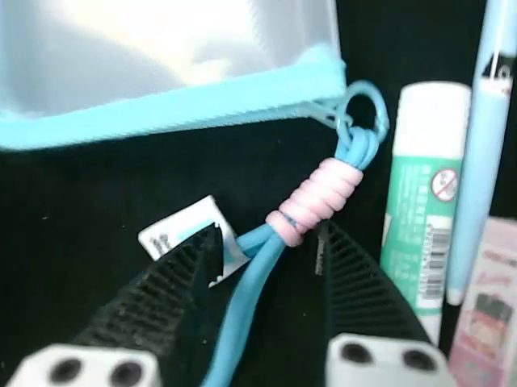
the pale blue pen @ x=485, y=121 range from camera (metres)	0.118
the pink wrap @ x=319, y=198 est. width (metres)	0.016
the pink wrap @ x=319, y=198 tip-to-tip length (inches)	1.4
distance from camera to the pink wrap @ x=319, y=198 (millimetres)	129
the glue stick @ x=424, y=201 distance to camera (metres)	0.117
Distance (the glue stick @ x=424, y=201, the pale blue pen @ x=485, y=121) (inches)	1.3
